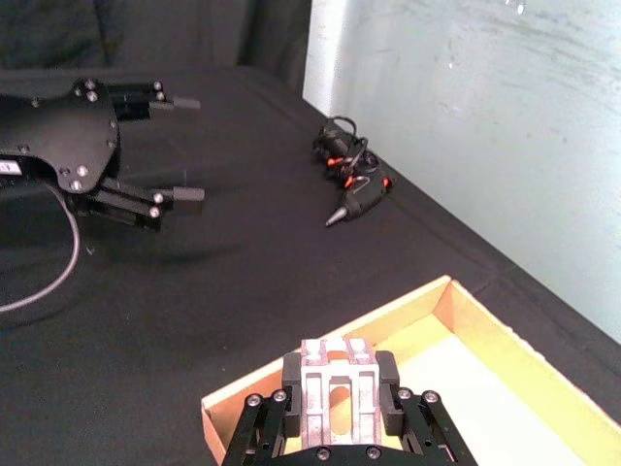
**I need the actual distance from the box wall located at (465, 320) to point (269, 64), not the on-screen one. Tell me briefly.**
approx 69.5cm

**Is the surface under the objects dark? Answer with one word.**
Yes

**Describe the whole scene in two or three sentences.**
A black cloth covers the work surface, with a pale panel standing along the right side. A black robot gripper reaches in from the left, and a dark tool with orange parts and a coiled cord lies near the panel. In front, another black gripper holds a pale pinkish object over an open cardboard box.

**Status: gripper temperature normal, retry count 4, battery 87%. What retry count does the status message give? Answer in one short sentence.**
The retry count is 4.

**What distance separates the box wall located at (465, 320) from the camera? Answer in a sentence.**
The box wall located at (465, 320) sits about 29.1cm away.

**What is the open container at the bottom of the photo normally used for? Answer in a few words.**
Holding or storing things.

